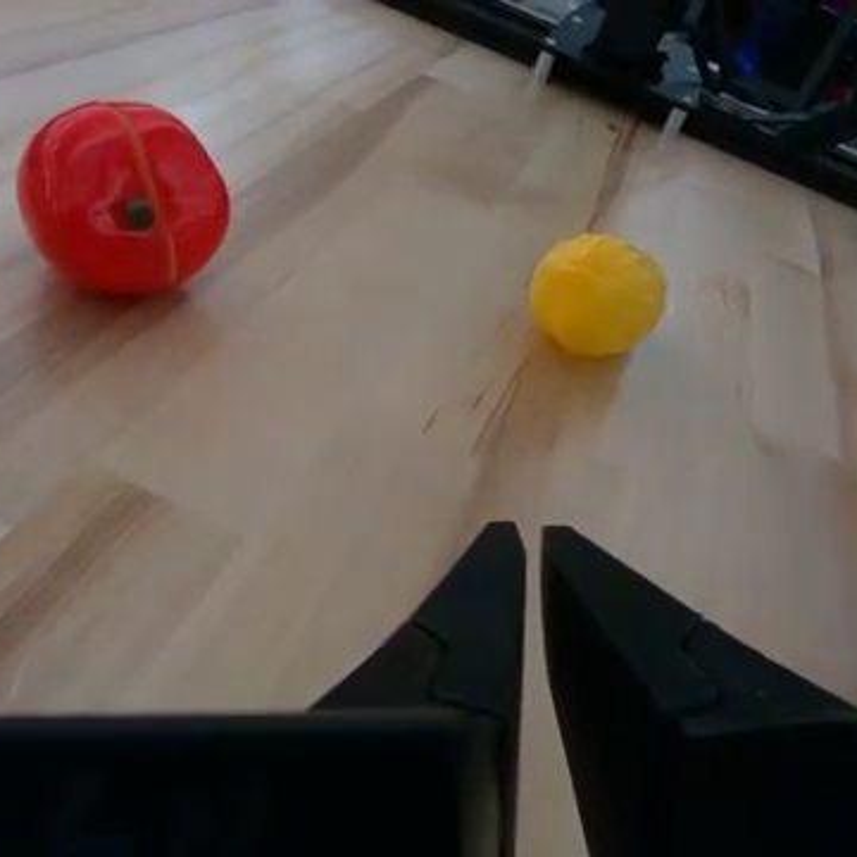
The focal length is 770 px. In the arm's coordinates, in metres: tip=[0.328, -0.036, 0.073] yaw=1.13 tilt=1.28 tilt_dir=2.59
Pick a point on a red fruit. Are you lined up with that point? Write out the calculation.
Red fruit: pixel (124, 196)
Where the gripper would land, going straight down: (375, 823)
Gap right in the picture ≈ -0.101 m
Gap up in the picture ≈ 0.139 m
Picture right, in the arm's axes = (cos(yaw), sin(yaw)) = (cos(1.13), sin(1.13)) = (0.427, 0.904)
Picture up, in the arm's axes = (-sin(yaw), cos(yaw)) = (-0.904, 0.427)
Move = gap right · picture right + gap up · picture up = -0.101 · (0.427, 0.904) + 0.139 · (-0.904, 0.427) = (-0.169, -0.032) m
Target = tip + move = (0.328, -0.036) + (-0.169, -0.032) = (0.159, -0.068) m
Length of the move = √((-0.169)² + (-0.032)²) = 0.172 m
Lined up (within 0.02 m)? 0.172 ≥ 0.02, so no
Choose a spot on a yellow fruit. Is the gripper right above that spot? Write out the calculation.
Yellow fruit: pixel (601, 296)
Where the gripper would land, going straight down: (375, 823)
Gap right in the picture ≈ 0.055 m
Gap up in the picture ≈ 0.177 m
Picture right, in the arm's axes = (cos(yaw), sin(yaw)) = (cos(1.13), sin(1.13)) = (0.427, 0.904)
Picture up, in the arm's axes = (-sin(yaw), cos(yaw)) = (-0.904, 0.427)
Move = gap right · picture right + gap up · picture up = 0.055 · (0.427, 0.904) + 0.177 · (-0.904, 0.427) = (-0.137, 0.125) m
Target = tip + move = (0.328, -0.036) + (-0.137, 0.125) = (0.191, 0.089) m
Length of the move = √((-0.137)² + 0.125²) = 0.185 m
Lined up (within 0.02 m)? 0.185 ≥ 0.02, so no
